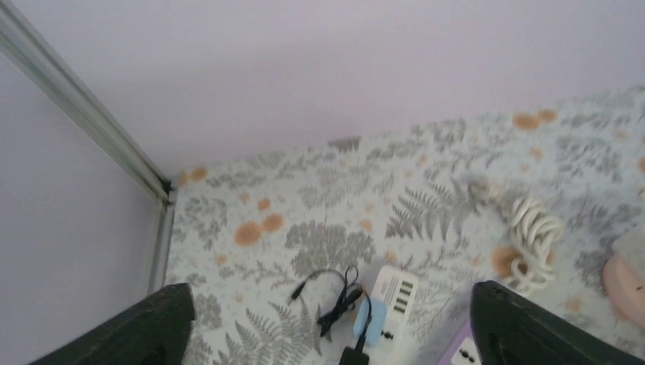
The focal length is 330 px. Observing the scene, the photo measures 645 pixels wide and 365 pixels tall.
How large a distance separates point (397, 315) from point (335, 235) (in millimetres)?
142

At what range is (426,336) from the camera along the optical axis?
0.39 metres

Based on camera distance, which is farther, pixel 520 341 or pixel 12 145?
pixel 12 145

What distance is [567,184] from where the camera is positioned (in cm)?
47.9

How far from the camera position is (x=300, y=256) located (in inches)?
18.32

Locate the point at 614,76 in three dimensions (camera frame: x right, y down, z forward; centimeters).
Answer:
(48.3, -17.4, 54.0)

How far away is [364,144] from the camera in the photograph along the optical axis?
56.9 centimetres

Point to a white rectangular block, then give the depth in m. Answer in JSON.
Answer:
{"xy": [392, 293], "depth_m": 0.393}

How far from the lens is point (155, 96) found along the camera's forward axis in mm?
456

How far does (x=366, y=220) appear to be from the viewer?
0.48m

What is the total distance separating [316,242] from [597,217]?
1.277 ft

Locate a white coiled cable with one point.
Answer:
(532, 228)

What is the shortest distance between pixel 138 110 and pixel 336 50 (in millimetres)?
296

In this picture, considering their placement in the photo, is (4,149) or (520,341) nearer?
(520,341)

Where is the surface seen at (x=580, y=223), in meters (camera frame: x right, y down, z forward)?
(0.350, 0.058, 0.443)

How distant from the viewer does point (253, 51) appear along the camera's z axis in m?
0.42

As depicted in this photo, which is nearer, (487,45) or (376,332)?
(376,332)

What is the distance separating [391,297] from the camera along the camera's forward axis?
390 mm

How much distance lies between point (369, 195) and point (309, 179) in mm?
101
